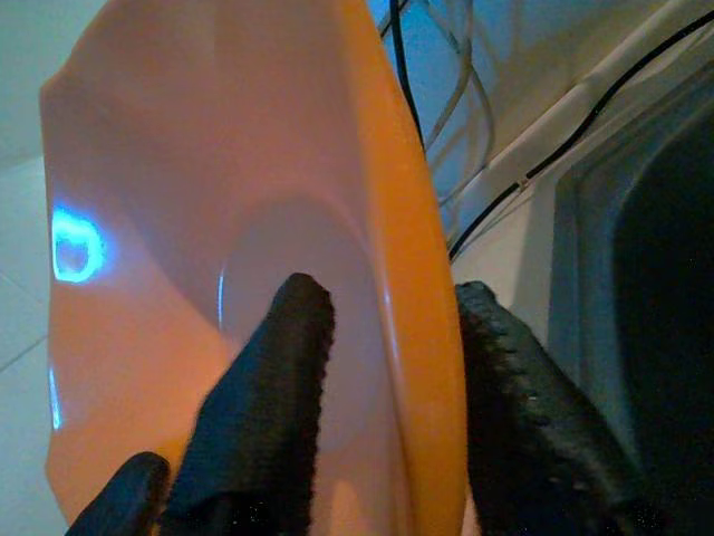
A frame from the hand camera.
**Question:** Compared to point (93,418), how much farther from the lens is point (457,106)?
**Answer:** About 20.6 cm

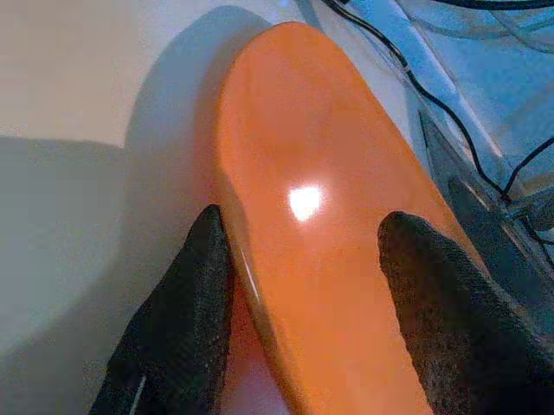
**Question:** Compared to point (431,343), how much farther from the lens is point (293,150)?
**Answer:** About 8.2 cm

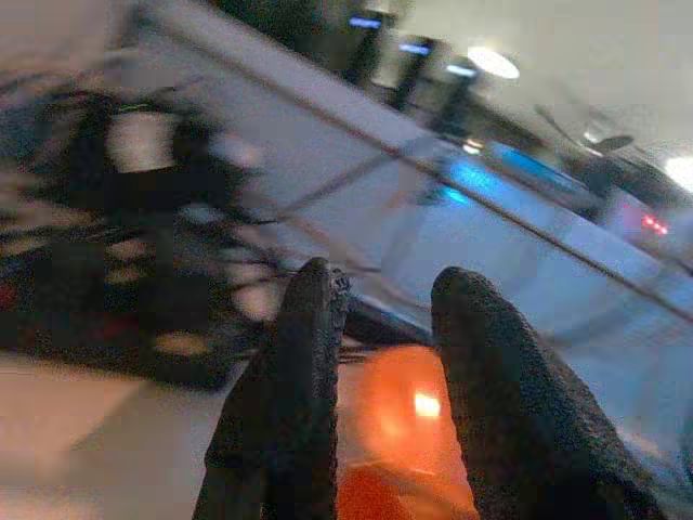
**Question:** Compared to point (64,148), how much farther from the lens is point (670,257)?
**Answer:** About 13.8 cm

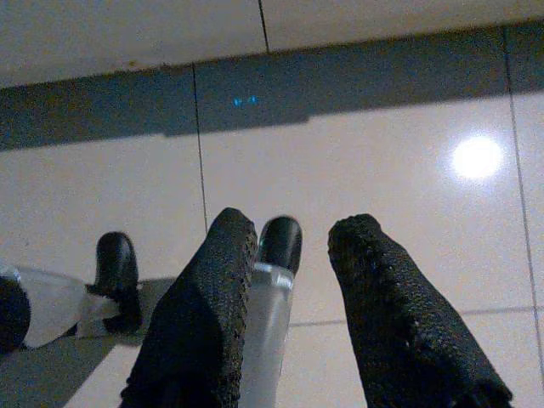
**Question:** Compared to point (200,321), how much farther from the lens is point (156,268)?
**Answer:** About 57.8 cm

